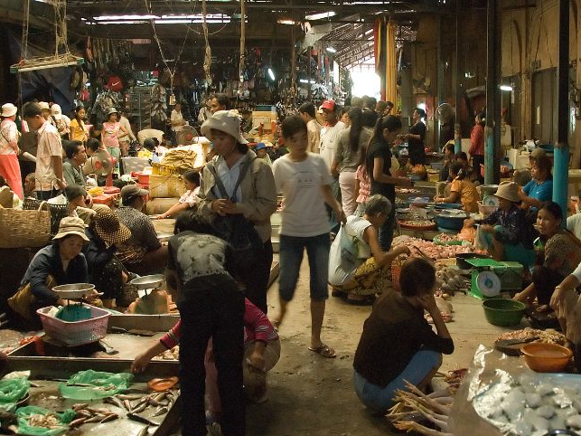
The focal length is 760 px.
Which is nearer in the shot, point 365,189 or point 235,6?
point 365,189

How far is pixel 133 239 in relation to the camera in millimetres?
7815

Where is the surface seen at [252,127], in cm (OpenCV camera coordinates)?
(-101, -241, 2035)

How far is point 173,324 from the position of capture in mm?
6699

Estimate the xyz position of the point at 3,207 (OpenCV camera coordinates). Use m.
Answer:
(-2.87, -0.11, 7.79)

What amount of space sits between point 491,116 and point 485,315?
699 cm

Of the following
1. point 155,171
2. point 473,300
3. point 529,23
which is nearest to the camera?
point 473,300

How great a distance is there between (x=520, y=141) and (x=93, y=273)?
43.8 ft

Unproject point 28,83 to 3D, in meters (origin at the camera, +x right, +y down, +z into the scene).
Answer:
(-7.49, -3.85, 22.18)

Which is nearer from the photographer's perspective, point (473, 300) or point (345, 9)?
point (473, 300)

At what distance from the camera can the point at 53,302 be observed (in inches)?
255

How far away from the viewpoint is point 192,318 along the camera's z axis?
4.36 metres

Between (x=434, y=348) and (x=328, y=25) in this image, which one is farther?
(x=328, y=25)

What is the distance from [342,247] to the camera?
7.51 m

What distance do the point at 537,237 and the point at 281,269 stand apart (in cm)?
327

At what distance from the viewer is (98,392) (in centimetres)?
531

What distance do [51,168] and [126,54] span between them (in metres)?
17.8

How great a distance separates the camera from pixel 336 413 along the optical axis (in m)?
5.08

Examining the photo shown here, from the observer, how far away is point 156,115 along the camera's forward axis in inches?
999

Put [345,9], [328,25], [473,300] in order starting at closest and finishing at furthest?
[473,300]
[345,9]
[328,25]

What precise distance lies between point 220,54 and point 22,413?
83.8 ft

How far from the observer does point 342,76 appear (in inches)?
2039

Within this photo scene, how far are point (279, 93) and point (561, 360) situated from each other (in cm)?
2403
